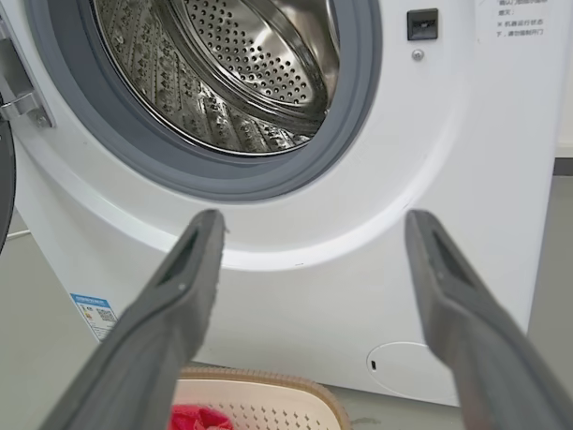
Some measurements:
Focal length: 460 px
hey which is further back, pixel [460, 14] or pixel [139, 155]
pixel [139, 155]
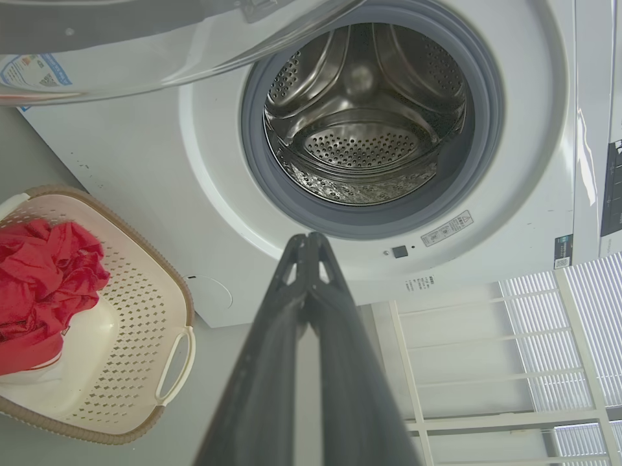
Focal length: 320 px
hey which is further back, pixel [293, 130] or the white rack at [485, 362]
the white rack at [485, 362]
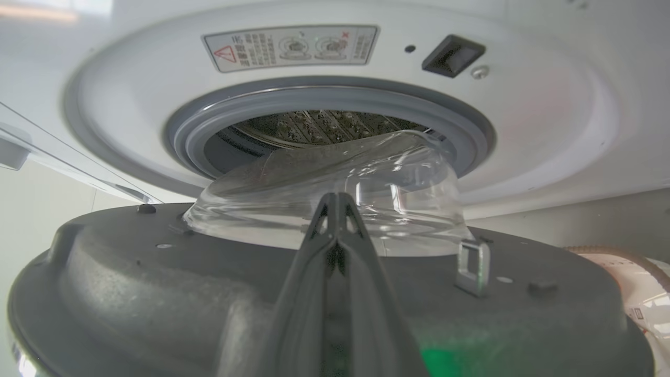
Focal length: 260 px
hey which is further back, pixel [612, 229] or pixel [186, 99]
pixel [612, 229]
